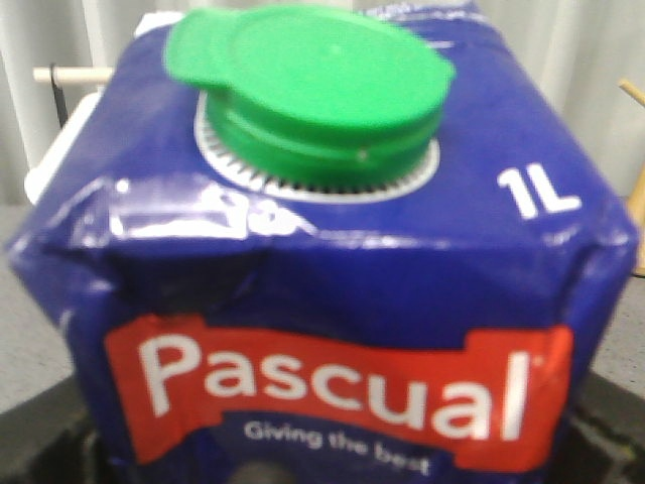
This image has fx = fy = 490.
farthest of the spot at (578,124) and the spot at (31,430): spot at (578,124)
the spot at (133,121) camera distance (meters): 0.061
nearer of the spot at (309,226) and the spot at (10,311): spot at (309,226)
